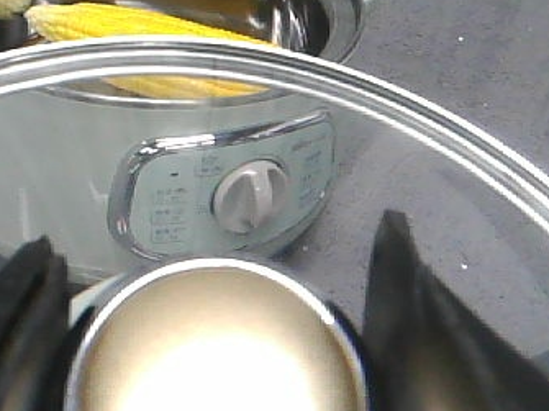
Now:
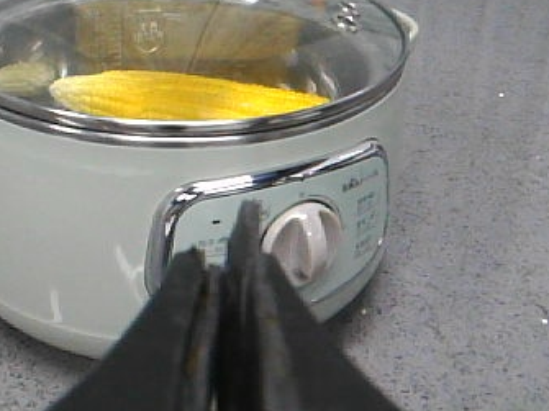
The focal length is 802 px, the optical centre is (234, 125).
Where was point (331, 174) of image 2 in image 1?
[283, 136]
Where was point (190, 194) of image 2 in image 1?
[153, 148]
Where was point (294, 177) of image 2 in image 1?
[249, 138]
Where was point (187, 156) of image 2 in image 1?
[151, 115]
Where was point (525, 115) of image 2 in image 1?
[480, 61]
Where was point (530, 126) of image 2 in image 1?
[483, 74]
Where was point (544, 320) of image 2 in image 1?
[464, 265]
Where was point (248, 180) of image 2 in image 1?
[206, 139]
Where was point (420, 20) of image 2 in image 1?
out of view
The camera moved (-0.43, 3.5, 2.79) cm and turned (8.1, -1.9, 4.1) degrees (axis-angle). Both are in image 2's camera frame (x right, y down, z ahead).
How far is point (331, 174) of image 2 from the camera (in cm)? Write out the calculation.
Match in image 1: (283, 136)
Lens distortion: small
Without the rotation = (283, 136) rotated by (-8.1, 1.9, -4.1) degrees = (315, 246)
Parallax in y = 246 - 174 = 72 px
Pixels from centre = 246 - 125 = 121 px
Depth = (focal length * move down - pixels from centre * move ahead) / parallax = (802 * 3.5 - 121 * 2.79) / 72 = (2807 - 337.59) / 72 = 2469.41 / 72 = 34.3 cm
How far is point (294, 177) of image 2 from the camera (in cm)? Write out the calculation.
Match in image 1: (249, 138)
Lens distortion: small
Without the rotation = (249, 138) rotated by (-8.1, 1.9, -4.1) degrees = (281, 250)
Parallax in y = 250 - 177 = 73 px
Pixels from centre = 250 - 125 = 125 px
Depth = (focal length * move down - pixels from centre * move ahead) / parallax = (802 * 3.5 - 125 * 2.79) / 73 = (2807 - 348.75) / 73 = 2458.25 / 73 = 33.7 cm
